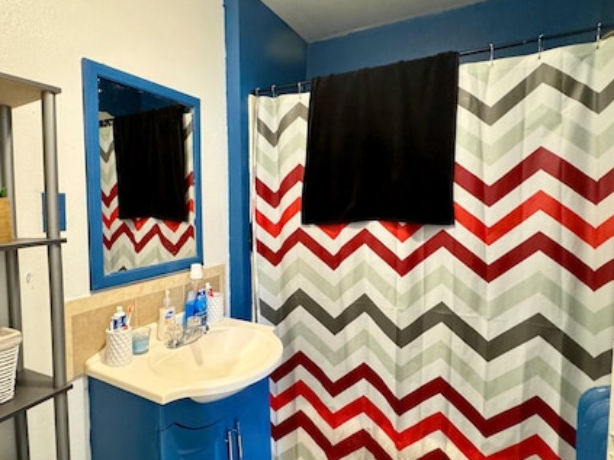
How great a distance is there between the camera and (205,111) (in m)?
1.58

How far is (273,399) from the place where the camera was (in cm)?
185

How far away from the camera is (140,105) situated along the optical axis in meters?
1.29

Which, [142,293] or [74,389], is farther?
[142,293]

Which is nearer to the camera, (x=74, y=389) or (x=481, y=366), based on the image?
(x=74, y=389)

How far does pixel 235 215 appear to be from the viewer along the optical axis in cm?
175

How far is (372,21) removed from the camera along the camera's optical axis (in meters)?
2.16

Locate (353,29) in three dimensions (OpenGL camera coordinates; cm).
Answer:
(26, 123, -226)

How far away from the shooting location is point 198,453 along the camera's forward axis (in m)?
1.11

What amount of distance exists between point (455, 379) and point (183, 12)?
188cm

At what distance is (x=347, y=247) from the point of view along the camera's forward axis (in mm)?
1682

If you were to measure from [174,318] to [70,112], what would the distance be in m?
0.81

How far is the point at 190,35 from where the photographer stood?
149 cm

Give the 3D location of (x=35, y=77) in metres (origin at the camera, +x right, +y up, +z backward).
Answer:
(-0.77, 0.43, -0.93)

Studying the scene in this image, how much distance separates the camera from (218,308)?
5.07 feet

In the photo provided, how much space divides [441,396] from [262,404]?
2.45 feet

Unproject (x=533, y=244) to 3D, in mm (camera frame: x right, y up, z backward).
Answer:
(799, -50, -1446)

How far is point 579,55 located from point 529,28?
79 cm

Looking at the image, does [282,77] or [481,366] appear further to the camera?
[282,77]

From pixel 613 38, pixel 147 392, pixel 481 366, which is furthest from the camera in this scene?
pixel 481 366

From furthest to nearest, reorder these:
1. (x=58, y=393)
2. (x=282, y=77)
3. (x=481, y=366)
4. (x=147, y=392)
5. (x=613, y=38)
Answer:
(x=282, y=77)
(x=481, y=366)
(x=613, y=38)
(x=147, y=392)
(x=58, y=393)

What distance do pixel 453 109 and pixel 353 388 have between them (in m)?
1.26

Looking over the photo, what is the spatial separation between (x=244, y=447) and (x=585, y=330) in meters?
1.27
